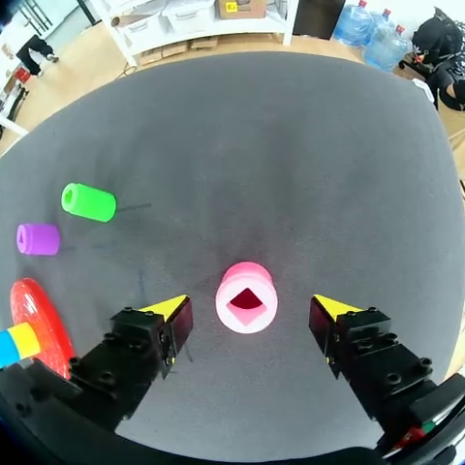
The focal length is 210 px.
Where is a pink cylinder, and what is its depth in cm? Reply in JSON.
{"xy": [246, 299], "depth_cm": 10.7}
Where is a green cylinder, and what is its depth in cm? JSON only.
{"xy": [82, 201], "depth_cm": 11.8}
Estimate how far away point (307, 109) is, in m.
0.177
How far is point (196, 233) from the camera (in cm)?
16.3
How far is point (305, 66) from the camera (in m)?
0.182
